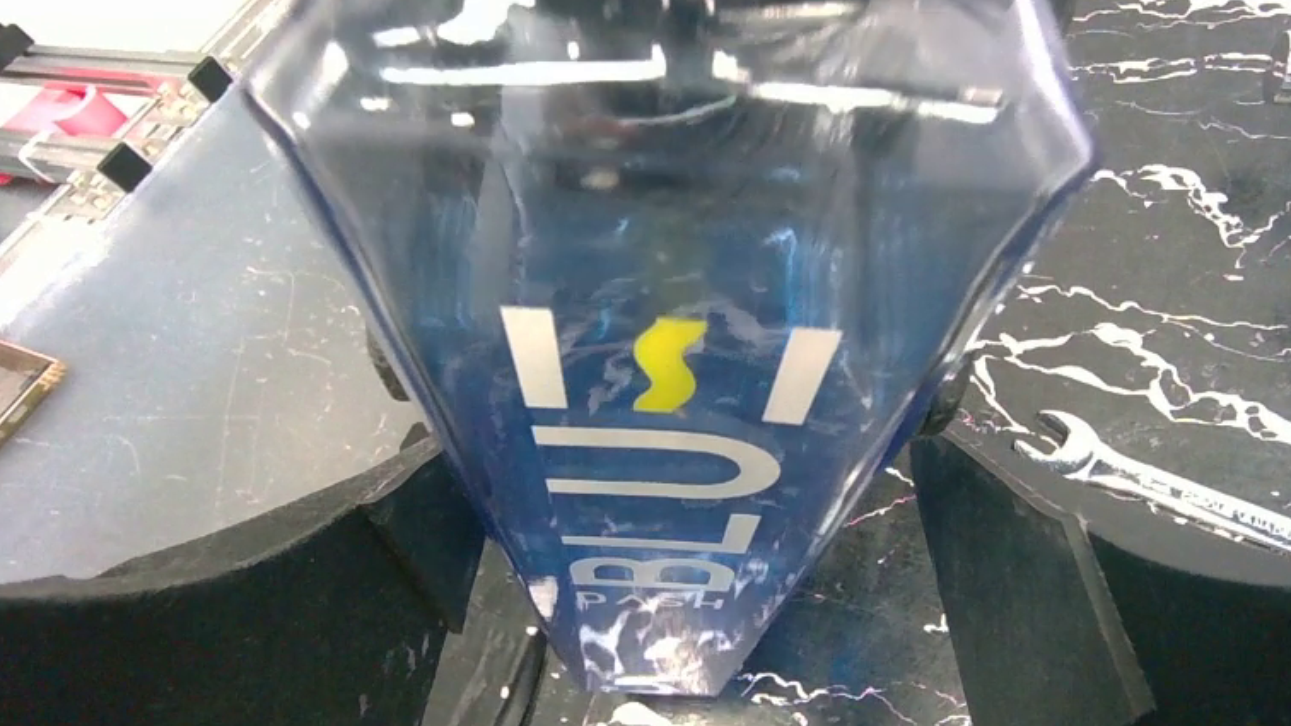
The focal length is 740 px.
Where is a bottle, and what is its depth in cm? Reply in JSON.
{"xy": [690, 151], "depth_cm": 5.6}
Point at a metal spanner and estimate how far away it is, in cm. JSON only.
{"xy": [1083, 458], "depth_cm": 31.7}
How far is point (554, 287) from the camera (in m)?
0.065
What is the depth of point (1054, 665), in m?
0.089
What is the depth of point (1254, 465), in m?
0.303
